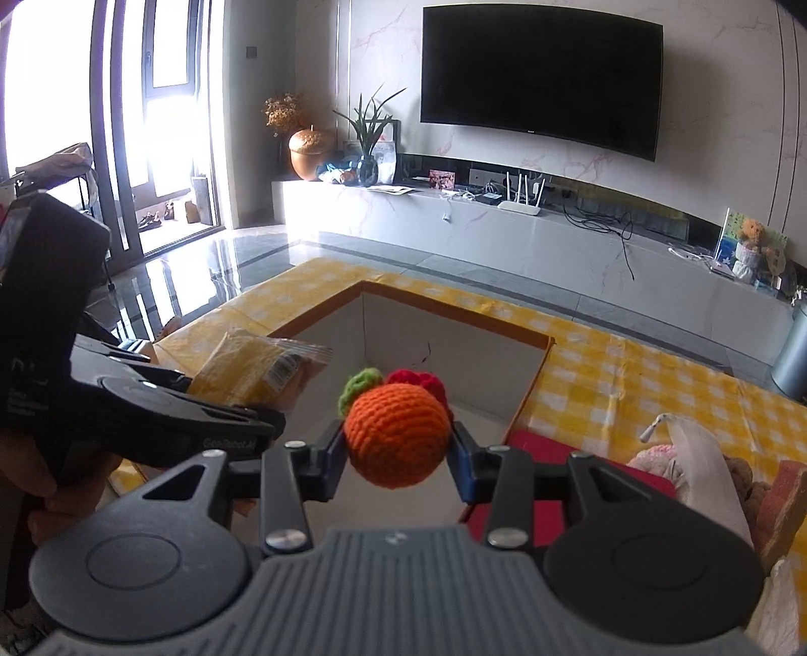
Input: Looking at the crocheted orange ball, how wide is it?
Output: 3.4 centimeters
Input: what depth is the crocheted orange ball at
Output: 11.0 centimeters
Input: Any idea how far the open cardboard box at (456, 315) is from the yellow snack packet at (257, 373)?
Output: 20.3 centimeters
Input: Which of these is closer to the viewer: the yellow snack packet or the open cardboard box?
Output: the yellow snack packet
